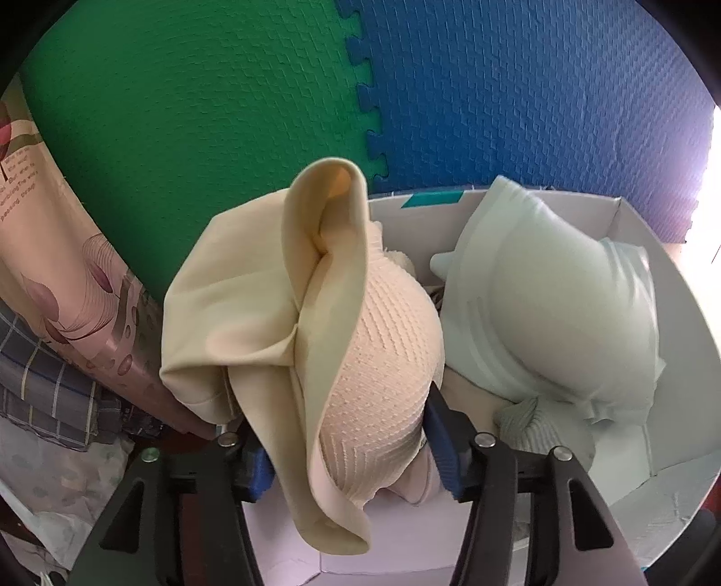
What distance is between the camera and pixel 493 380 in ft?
0.56

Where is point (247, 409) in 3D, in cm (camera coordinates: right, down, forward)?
(-3.4, 3.1, 7.9)

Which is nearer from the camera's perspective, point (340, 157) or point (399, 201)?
point (399, 201)

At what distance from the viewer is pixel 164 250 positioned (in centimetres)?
45.4

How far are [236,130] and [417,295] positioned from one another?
380mm

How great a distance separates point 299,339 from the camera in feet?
0.27

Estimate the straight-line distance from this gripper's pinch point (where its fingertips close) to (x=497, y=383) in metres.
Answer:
0.11

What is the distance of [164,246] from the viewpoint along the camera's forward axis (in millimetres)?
447

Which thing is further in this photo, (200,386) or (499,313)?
(499,313)

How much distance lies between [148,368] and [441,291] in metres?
0.52

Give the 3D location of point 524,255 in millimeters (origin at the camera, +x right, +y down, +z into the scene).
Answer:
(92, -30, 128)

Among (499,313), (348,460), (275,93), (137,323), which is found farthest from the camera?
(137,323)

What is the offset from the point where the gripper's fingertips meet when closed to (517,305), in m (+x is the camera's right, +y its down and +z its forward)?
(0.091, -0.038, 0.006)

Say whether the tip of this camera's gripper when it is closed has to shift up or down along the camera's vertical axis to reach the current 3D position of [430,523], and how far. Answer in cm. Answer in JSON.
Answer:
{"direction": "down", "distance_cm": 10.4}

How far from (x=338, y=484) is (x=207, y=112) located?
44.2 cm

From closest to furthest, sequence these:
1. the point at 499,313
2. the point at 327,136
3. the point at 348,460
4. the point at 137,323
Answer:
the point at 348,460 → the point at 499,313 → the point at 327,136 → the point at 137,323

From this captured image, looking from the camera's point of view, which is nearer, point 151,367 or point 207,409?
point 207,409

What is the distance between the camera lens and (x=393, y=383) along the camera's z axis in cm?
8.6

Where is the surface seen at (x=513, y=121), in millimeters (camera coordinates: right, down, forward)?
(238, -285, 292)

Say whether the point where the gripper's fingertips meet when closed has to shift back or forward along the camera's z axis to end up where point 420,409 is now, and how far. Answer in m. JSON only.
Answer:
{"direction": "back", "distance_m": 0.037}

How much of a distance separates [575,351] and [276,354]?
14.6cm

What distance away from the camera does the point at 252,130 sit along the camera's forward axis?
313 mm

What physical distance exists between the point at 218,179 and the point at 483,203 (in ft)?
1.29

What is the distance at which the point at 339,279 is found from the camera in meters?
0.08

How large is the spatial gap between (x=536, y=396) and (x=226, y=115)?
1.541 ft

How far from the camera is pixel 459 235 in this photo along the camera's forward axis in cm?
17.9

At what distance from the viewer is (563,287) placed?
0.11m
